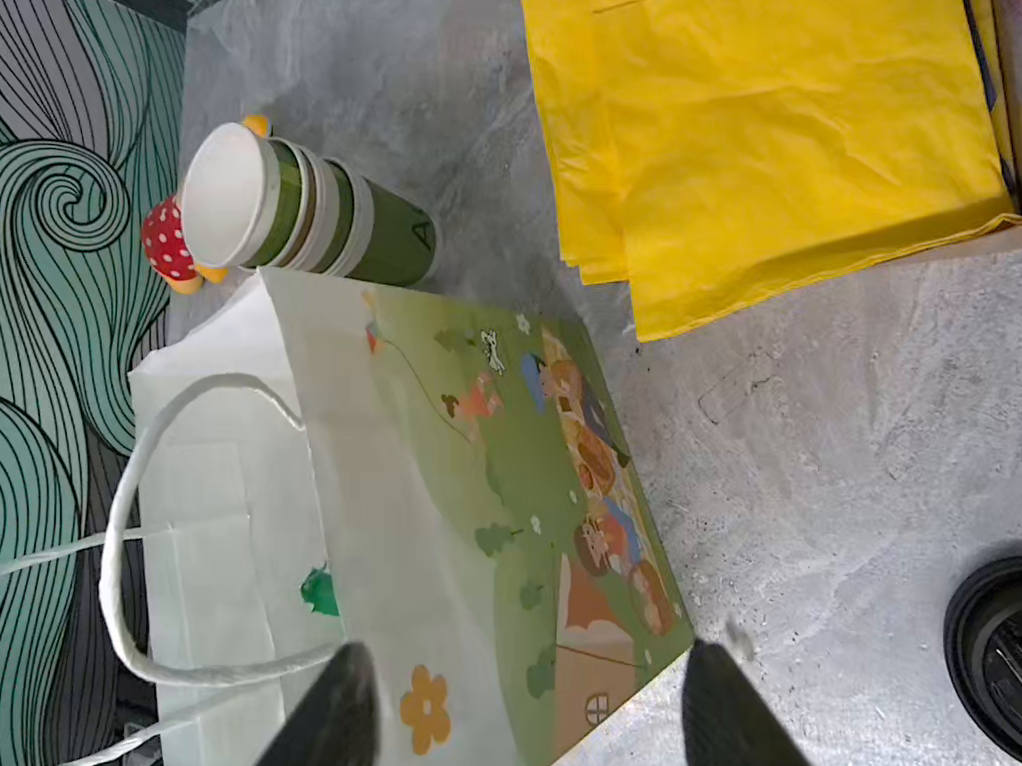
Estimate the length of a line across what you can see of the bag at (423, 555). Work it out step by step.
True span: about 23.6 cm
Edges: (217, 314), (579, 738)
Span in pixels = sqrt((579 - 217)^2 + (738 - 314)^2) = 558 px
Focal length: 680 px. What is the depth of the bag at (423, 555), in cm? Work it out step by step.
Depth = focal length * true span / span in pixels = 680 * 23.6 / 558 = 28.8 cm
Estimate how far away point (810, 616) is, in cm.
39.3
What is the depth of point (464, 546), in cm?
28.8
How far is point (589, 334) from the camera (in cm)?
49.2
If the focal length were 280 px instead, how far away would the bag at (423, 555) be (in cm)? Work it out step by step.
Depth = focal length * true span / span in pixels = 280 * 23.6 / 558 = 11.8 cm
